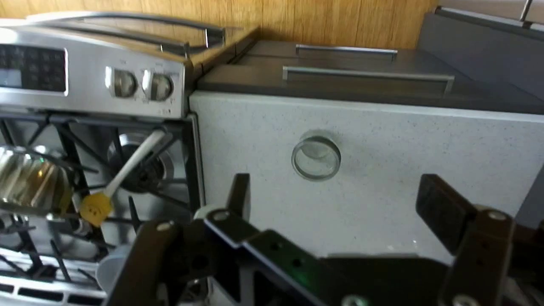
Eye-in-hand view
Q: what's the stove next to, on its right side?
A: the pale countertop
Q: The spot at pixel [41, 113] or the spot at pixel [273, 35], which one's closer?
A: the spot at pixel [41, 113]
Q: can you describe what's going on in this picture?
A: it's a kitchen seen from a camera mounted by a black gripper, which is hovering over a pale speckled countertop with a small round metal-rimmed object on it. to the left is a stainless steel stove with black grates, a shiny metal pot and a utensil with a yellow end. dark grey drawers with metal handles and some wood show at the top.
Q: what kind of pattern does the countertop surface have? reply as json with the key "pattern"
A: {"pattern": "speckled"}
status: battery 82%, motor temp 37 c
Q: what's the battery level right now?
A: the battery is at 82%.
